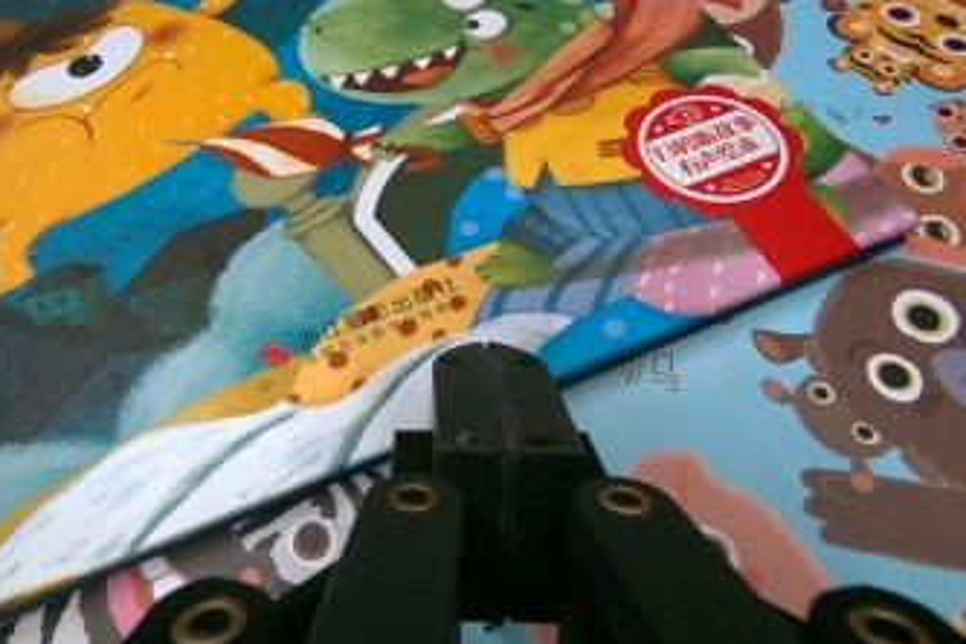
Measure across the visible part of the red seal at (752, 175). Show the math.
True span ≈ 5.0 cm
Endpoints: (648, 105), (857, 246)
Span in pixels = √((857 - 648)² + (246 - 105)²) = 252 px
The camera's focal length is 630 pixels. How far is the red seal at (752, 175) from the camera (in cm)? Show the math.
Depth = focal length × true span / span in pixels = 630 × 5.0 / 252 = 12.5 cm
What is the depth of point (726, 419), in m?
0.11
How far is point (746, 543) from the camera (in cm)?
10.1
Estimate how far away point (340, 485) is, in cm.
9.4
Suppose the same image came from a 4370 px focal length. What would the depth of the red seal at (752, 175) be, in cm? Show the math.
Depth = focal length × true span / span in pixels = 4370 × 5.0 / 252 = 86.7 cm
